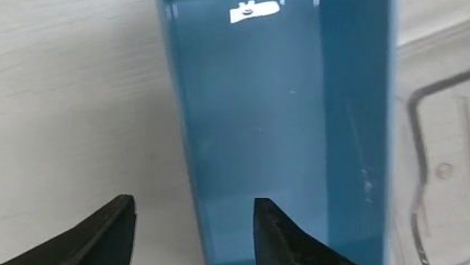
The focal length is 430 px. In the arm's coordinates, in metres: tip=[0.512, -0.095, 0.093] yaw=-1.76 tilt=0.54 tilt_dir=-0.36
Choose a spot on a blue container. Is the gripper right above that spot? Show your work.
Blue container: pixel (280, 32)
Spot straight below the gripper: (184, 139)
Error right in the image ≈ 0.047 m
Error up in the image ≈ 0.053 m
Image right, in the arm's axes = (cos(yaw), sin(yaw)) = (cos(-1.76), sin(-1.76)) = (-0.188, -0.982)
Image up, in the arm's axes = (-sin(yaw), cos(yaw)) = (0.982, -0.188)
Move = error right × image right + error up × image up = 0.047 × (-0.188, -0.982) + 0.053 × (0.982, -0.188) = (0.043, -0.056) m
Target = tip + move = (0.512, -0.095) + (0.043, -0.056) = (0.555, -0.151) m
Length of the move = √(0.043² + (-0.056)²) = 0.071 m
Lined up (within 0.02 m)? 0.071 ≥ 0.02, so no
